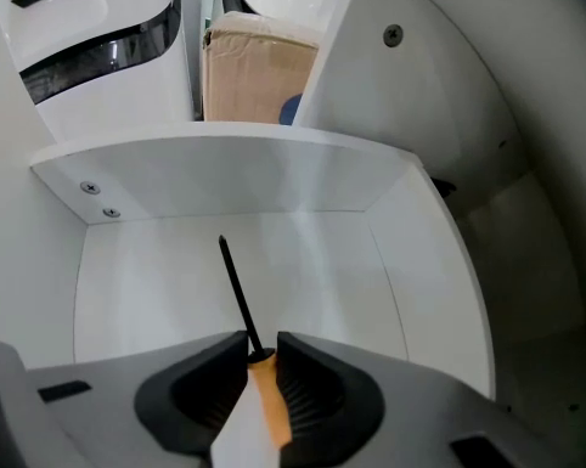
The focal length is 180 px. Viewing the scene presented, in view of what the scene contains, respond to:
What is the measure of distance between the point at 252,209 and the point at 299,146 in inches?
2.69

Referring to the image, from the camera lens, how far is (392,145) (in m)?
0.149

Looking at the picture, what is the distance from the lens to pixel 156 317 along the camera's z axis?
0.102 m

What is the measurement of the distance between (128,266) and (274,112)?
23.5cm

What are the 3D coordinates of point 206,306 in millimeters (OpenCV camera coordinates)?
(-62, 53, 118)

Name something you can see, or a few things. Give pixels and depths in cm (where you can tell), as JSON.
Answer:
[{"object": "drawer", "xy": [236, 185], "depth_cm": 12.5}, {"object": "screwdriver", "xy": [249, 333]}]

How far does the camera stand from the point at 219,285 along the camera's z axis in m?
0.127

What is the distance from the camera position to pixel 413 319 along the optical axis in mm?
146

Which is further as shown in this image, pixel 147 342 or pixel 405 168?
pixel 405 168

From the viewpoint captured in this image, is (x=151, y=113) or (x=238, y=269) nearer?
(x=238, y=269)

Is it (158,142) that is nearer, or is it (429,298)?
(158,142)

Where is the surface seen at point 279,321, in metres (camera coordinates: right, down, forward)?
(-0.009, 0.066, 0.130)

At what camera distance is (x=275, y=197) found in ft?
0.485

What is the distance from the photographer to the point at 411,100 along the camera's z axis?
0.111 m

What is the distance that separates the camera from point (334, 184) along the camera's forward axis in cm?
15.0

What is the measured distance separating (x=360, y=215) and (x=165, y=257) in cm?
19.0

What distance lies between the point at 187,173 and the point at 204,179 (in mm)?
12

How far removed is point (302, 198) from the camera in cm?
15.7
